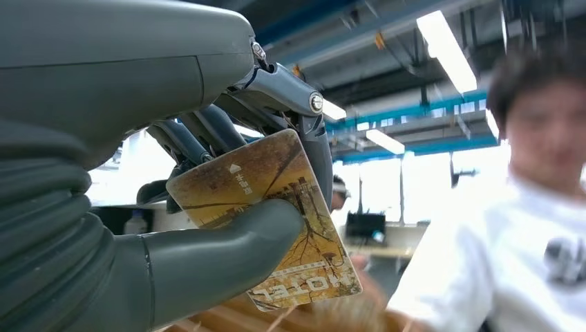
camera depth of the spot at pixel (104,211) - 91.6 centimeters.
